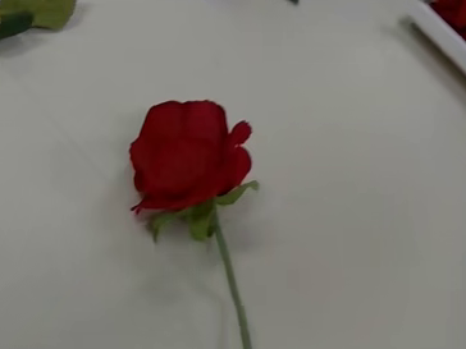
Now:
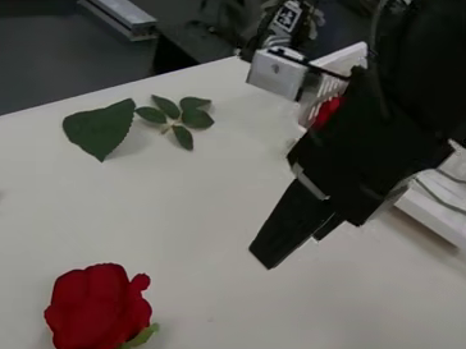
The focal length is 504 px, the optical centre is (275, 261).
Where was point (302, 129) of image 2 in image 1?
[423, 6]
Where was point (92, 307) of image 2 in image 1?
[189, 148]
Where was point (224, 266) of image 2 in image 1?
[320, 140]
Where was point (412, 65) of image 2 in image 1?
out of view
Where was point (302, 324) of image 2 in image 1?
[395, 221]
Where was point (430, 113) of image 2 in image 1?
out of view
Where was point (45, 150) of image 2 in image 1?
out of view
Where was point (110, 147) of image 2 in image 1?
out of view
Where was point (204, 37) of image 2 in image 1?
out of view
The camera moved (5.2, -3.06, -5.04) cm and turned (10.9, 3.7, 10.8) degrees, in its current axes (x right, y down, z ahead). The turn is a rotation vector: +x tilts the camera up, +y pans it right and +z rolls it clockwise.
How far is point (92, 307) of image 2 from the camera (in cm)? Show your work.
In image 1: (189, 148)
Lens distortion: small
Without the rotation = (189, 148) rotated by (-10.9, -3.7, -10.8) degrees = (147, 265)
Shift in x = 147 - 92 = 55 px
Pixels from centre = 147 - 275 = -128 px
Depth = (focal length * move right - pixels from centre * move ahead) / shift = (504 * 5.2 - (-128) * (-5.04)) / 55 = (2620.8 - 645.12) / 55 = 1975.68 / 55 = 35.9 cm
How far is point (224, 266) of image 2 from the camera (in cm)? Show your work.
In image 1: (320, 140)
Lens distortion: small
Without the rotation = (320, 140) rotated by (-10.9, -3.7, -10.8) degrees = (273, 235)
Shift in x = 273 - 224 = 49 px
Pixels from centre = 273 - 275 = -2 px
Depth = (focal length * move right - pixels from centre * move ahead) / shift = (504 * 5.2 - (-2) * (-5.04)) / 49 = (2620.8 - 10.08) / 49 = 2610.72 / 49 = 53.3 cm
